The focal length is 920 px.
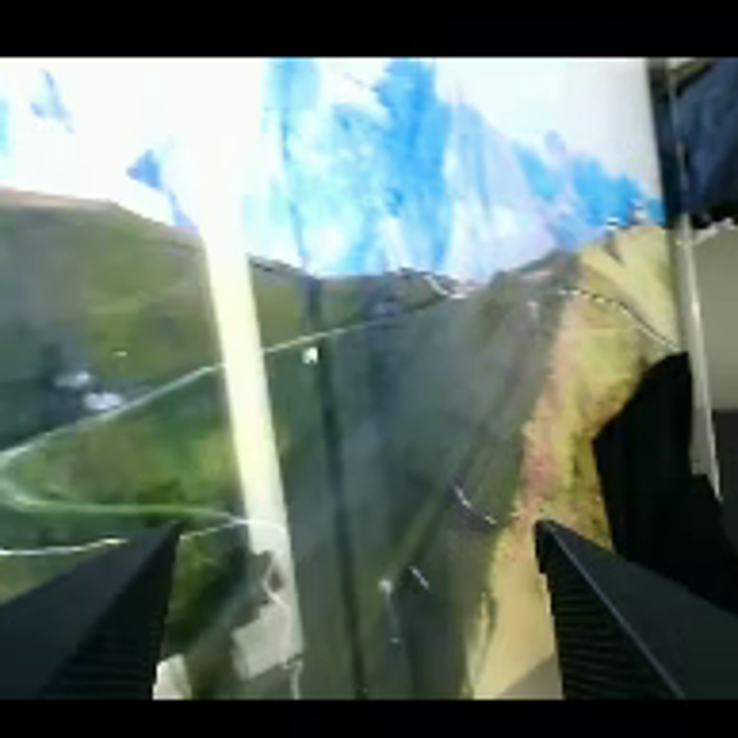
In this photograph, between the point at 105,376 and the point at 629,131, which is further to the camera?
the point at 629,131

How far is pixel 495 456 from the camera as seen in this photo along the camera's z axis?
2.471 feet

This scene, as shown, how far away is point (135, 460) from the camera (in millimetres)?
477

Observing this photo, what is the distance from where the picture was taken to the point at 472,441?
2.391 ft

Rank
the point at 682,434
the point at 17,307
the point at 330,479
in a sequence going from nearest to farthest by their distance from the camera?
the point at 17,307, the point at 330,479, the point at 682,434

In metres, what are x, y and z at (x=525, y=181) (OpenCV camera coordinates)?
(0.141, -0.169, 0.835)

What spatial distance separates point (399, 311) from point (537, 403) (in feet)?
0.681

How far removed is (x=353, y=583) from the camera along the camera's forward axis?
1.975 feet

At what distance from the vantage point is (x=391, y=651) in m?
0.626

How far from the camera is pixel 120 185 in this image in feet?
1.593

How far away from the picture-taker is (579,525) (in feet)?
2.818

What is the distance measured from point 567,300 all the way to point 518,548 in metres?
0.252

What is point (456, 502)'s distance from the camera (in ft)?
2.308

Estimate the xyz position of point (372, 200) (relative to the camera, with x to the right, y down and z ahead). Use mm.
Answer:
(3, -120, 656)

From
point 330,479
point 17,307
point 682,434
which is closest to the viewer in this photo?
point 17,307

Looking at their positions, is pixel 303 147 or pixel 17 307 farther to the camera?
pixel 303 147

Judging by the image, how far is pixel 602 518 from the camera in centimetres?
90.0

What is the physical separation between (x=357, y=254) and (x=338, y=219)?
0.028m

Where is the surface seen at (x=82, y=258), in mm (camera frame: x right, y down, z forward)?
(-145, -56, 463)

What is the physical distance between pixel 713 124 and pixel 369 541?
70.0 cm

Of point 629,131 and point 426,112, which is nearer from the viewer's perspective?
point 426,112

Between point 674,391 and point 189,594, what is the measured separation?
66.9 centimetres

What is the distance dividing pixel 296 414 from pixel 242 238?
0.372 ft
